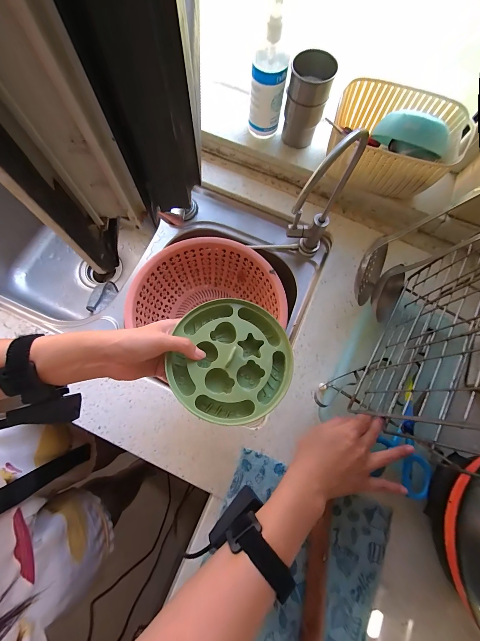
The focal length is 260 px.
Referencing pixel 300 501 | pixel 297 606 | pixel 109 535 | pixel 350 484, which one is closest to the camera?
pixel 300 501

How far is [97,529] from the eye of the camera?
0.502 m

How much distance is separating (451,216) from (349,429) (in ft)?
1.436

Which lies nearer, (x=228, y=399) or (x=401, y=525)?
(x=228, y=399)

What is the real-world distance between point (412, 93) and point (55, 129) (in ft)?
2.001

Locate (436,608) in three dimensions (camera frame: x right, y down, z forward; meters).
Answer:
(0.269, 0.393, 0.371)

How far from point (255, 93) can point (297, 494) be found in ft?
1.991

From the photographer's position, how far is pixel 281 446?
41.9 centimetres

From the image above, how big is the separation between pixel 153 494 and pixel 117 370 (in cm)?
100.6

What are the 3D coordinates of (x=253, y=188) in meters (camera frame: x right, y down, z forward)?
(0.028, -0.286, 0.569)

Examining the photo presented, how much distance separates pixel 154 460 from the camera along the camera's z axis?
0.407 m

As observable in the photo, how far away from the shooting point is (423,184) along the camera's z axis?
0.455 metres

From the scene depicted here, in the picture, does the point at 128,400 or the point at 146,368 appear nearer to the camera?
the point at 146,368

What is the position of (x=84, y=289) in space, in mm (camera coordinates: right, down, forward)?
(-430, -88, 721)

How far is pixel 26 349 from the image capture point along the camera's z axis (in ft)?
0.896

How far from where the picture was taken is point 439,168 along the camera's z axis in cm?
41.7

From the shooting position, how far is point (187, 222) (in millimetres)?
556

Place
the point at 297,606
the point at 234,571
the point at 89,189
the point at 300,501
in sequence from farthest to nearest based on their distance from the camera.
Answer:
the point at 297,606 > the point at 300,501 > the point at 234,571 > the point at 89,189

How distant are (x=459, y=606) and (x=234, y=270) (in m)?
0.638

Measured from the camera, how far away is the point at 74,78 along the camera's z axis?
7.6 cm

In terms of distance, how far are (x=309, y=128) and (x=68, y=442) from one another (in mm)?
763

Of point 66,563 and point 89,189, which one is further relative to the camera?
point 66,563

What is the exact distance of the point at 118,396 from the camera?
0.426 metres
